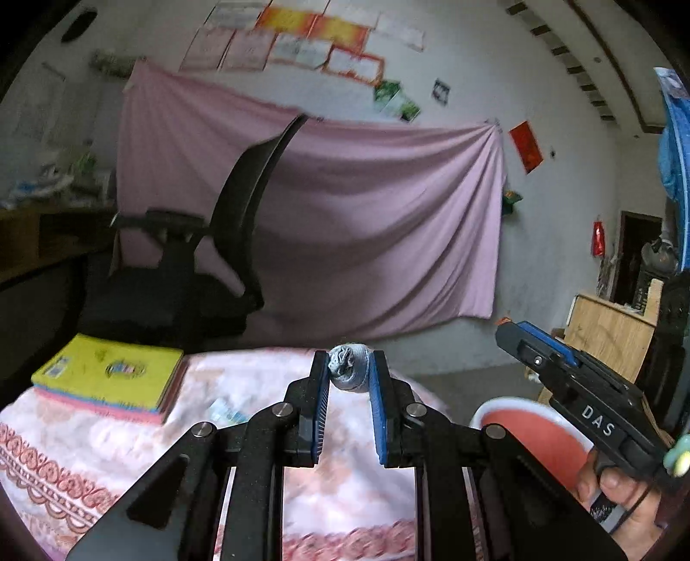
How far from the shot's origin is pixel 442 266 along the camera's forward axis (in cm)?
123.2

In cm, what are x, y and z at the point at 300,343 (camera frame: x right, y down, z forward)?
(-19.5, 21.9, 110.8)

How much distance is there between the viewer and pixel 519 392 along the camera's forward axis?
135.3 centimetres

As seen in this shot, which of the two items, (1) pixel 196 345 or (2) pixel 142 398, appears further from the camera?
(1) pixel 196 345

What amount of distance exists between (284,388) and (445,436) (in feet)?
0.87

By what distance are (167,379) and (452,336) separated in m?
1.45

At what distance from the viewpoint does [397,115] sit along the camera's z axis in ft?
3.38

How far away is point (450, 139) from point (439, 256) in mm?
614

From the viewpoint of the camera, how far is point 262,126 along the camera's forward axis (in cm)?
82.3

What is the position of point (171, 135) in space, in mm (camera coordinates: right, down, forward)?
(-656, -588, 708)

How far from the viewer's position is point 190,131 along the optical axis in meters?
0.73

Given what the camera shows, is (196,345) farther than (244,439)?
Yes

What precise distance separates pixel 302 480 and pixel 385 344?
1159 millimetres

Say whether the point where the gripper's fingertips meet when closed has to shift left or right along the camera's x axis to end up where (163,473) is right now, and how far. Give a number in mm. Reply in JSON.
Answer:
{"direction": "left", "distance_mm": 49}

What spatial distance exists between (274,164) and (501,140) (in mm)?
1456

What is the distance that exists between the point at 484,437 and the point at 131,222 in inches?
18.82

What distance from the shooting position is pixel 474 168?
1.18 meters

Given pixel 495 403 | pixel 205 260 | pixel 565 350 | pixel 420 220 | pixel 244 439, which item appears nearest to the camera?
pixel 244 439

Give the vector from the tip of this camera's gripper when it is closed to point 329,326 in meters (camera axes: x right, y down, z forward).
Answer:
(-0.072, 0.112, 1.001)

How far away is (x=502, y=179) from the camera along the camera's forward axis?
121.9 cm

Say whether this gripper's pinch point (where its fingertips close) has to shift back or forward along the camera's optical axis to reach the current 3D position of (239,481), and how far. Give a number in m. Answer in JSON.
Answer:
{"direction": "back", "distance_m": 0.082}

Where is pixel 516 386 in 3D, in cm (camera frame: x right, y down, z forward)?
(112.8, 63.0, 141.4)

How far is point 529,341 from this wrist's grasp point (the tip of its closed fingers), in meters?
0.11

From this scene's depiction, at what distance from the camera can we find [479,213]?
48.25 inches

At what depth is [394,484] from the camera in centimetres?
18.5

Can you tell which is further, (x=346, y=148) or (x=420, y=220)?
(x=420, y=220)

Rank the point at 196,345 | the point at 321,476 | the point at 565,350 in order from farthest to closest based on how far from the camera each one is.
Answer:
the point at 196,345
the point at 321,476
the point at 565,350
